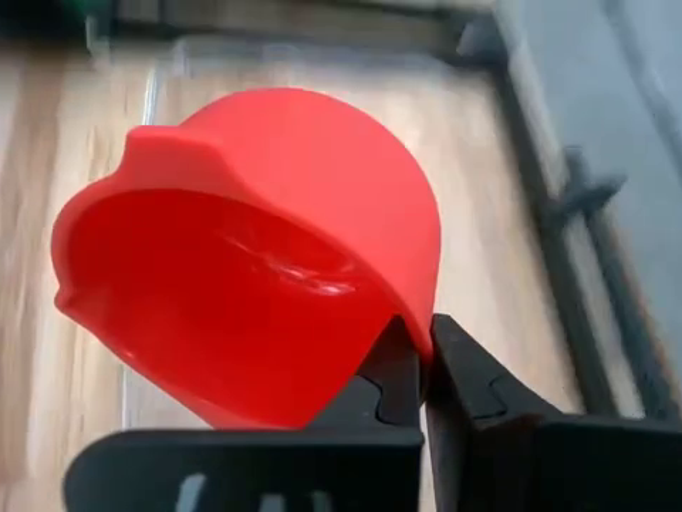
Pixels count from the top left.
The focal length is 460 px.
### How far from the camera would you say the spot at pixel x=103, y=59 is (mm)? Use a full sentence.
From where the picture was taken, the spot at pixel x=103, y=59 is about 344 millimetres away.

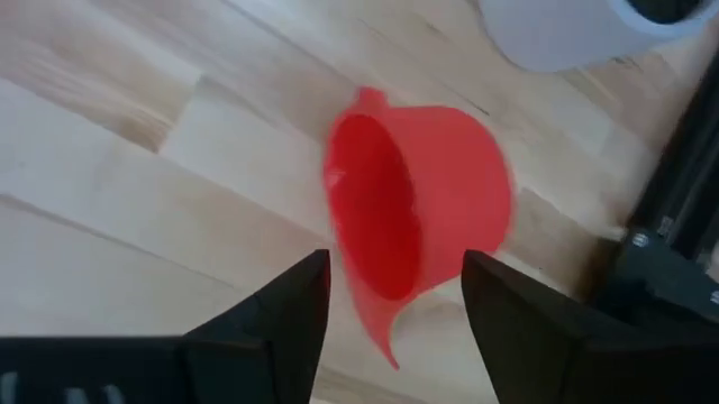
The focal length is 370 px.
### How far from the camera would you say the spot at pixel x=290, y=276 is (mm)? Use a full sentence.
From where the picture was taken, the spot at pixel x=290, y=276 is about 85 millimetres away.

